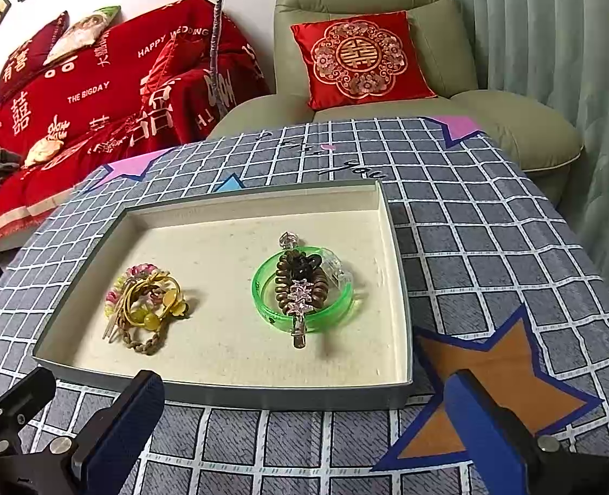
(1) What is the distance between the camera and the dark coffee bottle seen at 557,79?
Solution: I can't tell, because I don't see any dark coffee bottle.
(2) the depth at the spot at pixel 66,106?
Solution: The range from the camera to the spot at pixel 66,106 is 142 cm.
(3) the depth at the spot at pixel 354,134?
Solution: The estimated depth of the spot at pixel 354,134 from the camera is 50 cm.
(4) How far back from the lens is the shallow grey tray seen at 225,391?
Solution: The distance from the camera to the shallow grey tray seen at 225,391 is 17 cm.
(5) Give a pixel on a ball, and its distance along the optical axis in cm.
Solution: I can't find the ball in this picture.
